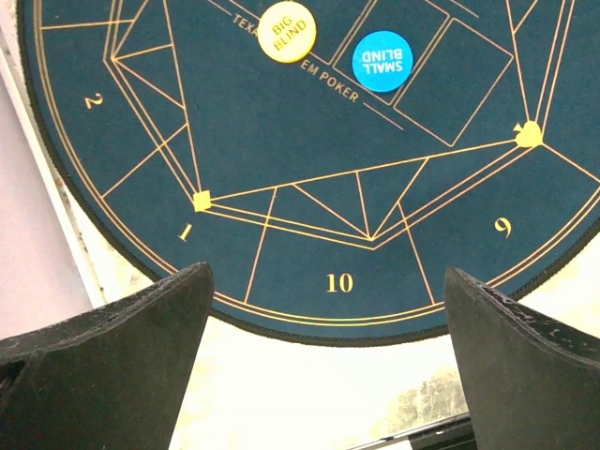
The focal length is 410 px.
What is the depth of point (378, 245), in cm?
35.1
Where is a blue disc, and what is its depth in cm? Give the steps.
Position in the image: (383, 55)
Endpoints: (382, 31), (382, 92)
Size in the image = 92 - 31 = 61 px
True size ≈ 5.1 cm
Distance = focal length × true size / size in the image = 410 × 5.1 / 61 = 34.3 cm
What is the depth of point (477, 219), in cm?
34.0
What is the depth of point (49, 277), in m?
0.390
